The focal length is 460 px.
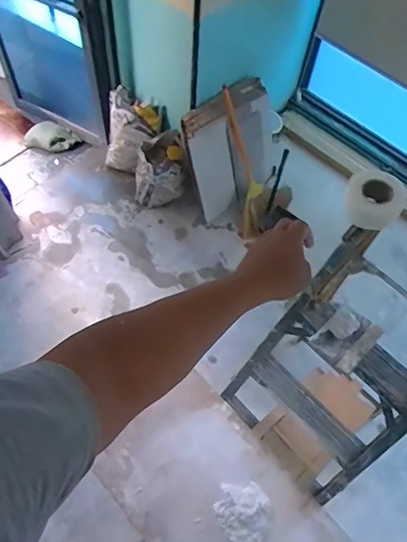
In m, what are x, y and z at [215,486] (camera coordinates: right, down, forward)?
(0.034, 0.608, 1.310)

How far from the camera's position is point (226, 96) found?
2.54 m

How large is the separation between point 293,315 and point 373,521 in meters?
1.70

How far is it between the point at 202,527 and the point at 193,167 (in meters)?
1.94

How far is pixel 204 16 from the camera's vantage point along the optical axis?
2466mm

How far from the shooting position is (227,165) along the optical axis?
2729 millimetres

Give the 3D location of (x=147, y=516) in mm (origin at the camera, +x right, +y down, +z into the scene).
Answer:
(-153, 676, 1282)

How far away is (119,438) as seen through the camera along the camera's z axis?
143.8 cm

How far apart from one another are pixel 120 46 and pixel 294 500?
2350 millimetres

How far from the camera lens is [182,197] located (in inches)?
109.75

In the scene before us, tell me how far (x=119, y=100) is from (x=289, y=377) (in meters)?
2.12

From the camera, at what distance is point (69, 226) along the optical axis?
279.9 cm

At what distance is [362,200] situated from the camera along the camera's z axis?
84.3 centimetres

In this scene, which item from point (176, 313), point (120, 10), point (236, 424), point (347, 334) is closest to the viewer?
point (176, 313)

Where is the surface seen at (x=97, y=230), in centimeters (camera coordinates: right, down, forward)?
(-63.3, -24.3, 274.9)

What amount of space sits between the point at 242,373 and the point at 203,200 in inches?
64.68

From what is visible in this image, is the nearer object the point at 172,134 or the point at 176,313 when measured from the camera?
the point at 176,313

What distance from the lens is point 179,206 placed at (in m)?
2.83

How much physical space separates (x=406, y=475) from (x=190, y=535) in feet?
4.79

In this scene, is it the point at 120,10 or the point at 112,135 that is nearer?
the point at 120,10

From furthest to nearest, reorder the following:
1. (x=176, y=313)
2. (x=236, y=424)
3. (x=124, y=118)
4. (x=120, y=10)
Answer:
(x=124, y=118) → (x=120, y=10) → (x=236, y=424) → (x=176, y=313)

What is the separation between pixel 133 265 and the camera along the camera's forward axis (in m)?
2.62

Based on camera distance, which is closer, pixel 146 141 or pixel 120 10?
pixel 120 10
